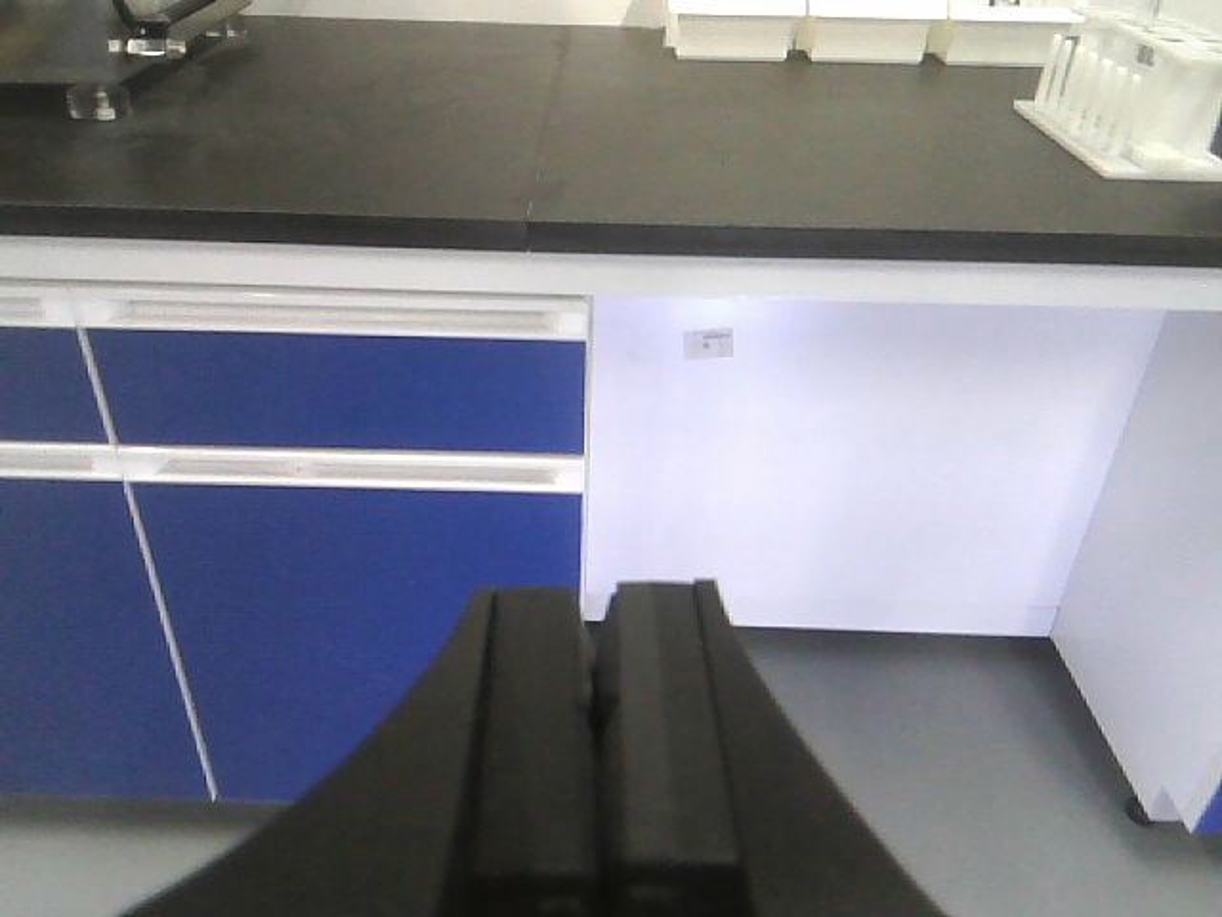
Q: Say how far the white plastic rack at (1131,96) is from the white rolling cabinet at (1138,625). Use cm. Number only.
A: 65.8
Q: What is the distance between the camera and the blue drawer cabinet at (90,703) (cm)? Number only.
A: 95.0
